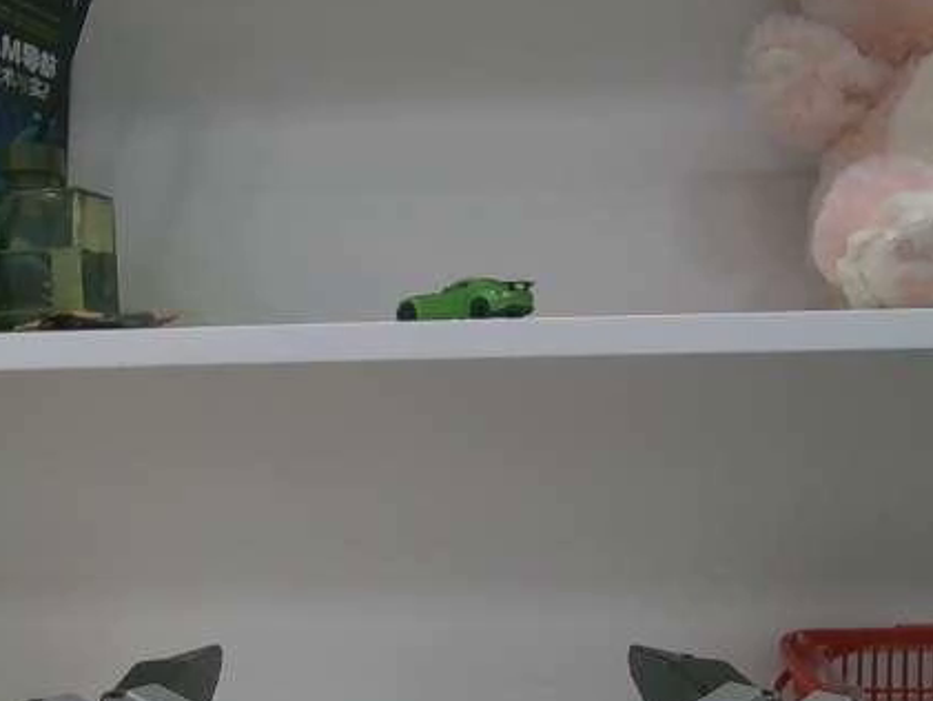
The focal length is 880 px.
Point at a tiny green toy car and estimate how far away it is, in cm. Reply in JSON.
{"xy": [466, 300], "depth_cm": 47.6}
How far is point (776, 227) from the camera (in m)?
0.615
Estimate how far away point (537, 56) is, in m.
0.612
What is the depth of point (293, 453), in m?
0.665
